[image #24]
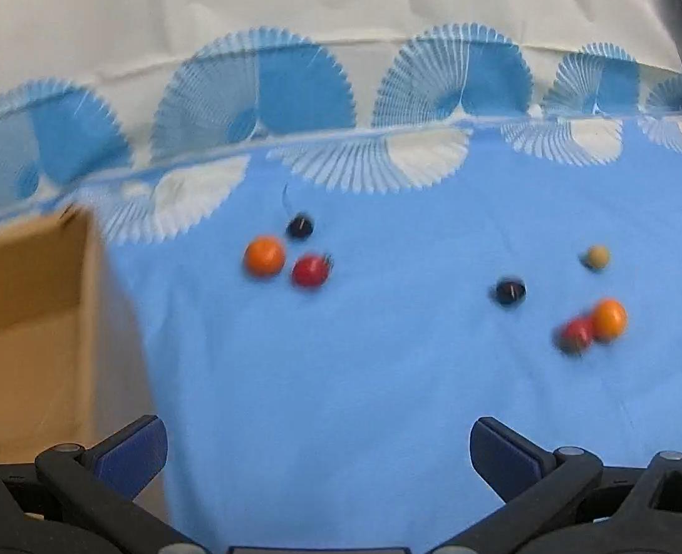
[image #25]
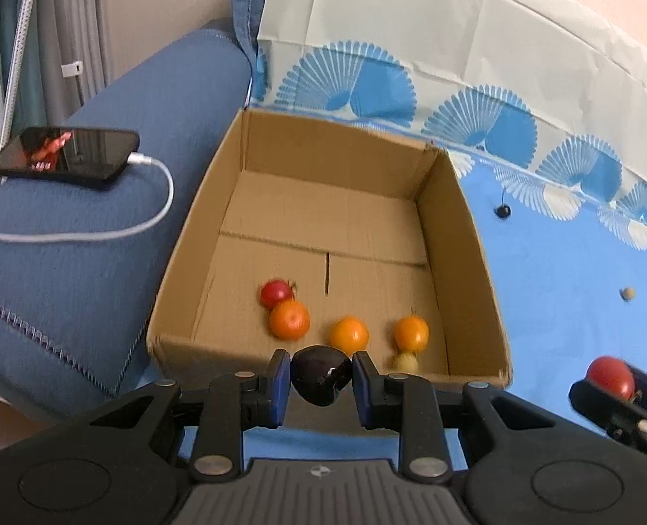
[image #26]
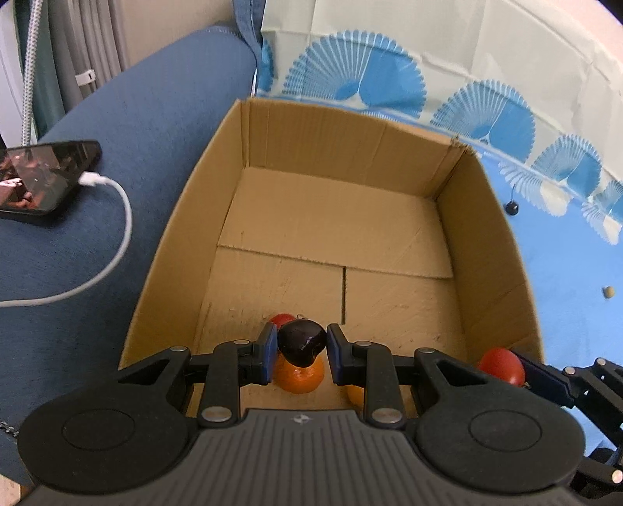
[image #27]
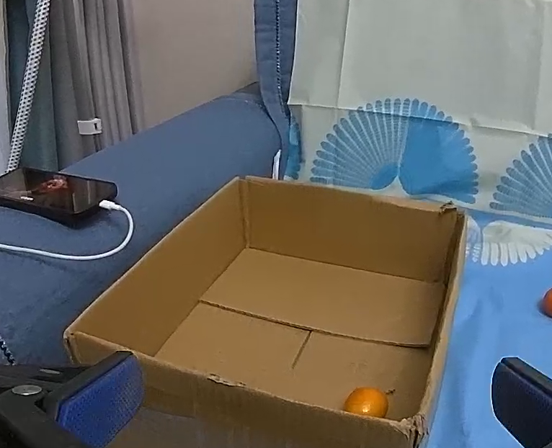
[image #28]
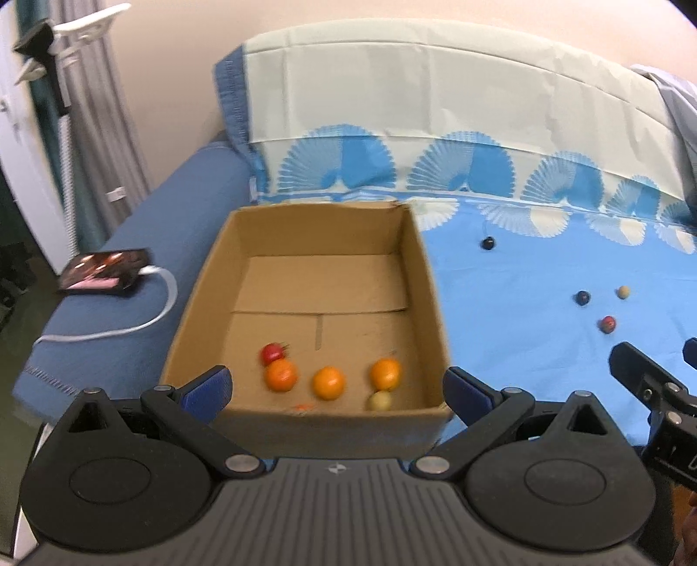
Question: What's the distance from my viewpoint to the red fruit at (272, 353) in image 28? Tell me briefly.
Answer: Approximately 39.1 centimetres.

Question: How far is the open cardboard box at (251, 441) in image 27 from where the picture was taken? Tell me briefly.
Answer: It's about 36.0 centimetres away.

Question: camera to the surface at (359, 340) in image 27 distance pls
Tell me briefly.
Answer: Approximately 54.4 centimetres.

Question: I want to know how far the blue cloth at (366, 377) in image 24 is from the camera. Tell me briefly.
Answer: 35.9 centimetres, roughly.

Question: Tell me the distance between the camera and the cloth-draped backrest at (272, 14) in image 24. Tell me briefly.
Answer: Maybe 50.6 centimetres.

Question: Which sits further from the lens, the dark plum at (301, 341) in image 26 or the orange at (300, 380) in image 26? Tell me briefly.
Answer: The orange is further away.

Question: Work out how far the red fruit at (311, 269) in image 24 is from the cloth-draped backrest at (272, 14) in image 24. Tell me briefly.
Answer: 33.5 centimetres or so.

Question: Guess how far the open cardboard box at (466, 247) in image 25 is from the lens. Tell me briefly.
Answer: Looks like 37.1 centimetres.

